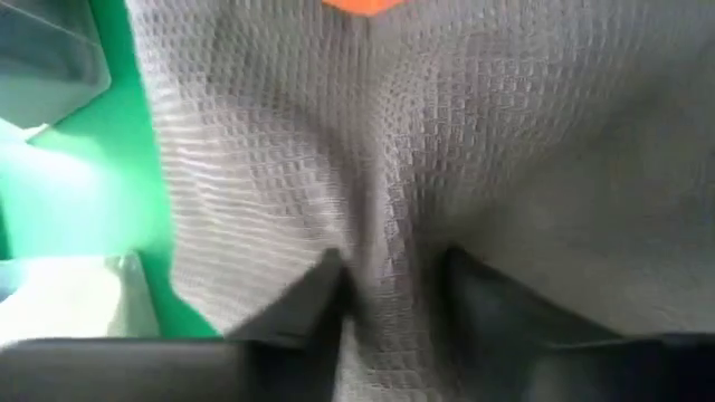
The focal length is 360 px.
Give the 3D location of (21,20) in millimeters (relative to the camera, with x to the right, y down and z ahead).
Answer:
(-246, -134, 261)

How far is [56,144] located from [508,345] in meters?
0.422

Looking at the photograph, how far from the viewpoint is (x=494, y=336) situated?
2.83 inches

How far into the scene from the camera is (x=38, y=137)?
34.4cm

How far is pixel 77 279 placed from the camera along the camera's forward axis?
268mm

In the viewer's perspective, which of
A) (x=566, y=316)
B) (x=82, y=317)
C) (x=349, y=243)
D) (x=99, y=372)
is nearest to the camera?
(x=99, y=372)

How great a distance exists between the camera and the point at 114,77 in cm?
30.5

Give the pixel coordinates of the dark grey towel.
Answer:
[390, 257]

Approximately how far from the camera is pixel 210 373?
0.118 ft

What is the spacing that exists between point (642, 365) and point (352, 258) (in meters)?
0.064

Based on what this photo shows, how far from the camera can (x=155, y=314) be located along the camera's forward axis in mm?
302

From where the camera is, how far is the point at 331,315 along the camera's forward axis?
0.073m

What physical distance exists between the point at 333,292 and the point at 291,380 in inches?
1.10

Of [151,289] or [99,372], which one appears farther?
[151,289]

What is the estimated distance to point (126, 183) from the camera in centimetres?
30.6

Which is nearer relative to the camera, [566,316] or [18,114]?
[566,316]

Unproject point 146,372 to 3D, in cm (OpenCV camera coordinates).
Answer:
(-2.2, 1.7, 3.6)

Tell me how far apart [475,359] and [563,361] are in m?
0.033
